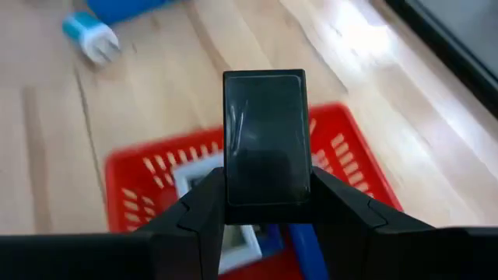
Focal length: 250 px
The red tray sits 0.165m from the camera.
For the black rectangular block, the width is 0.032m.
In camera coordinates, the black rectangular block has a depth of 0.097m.
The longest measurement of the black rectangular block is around 0.052m.
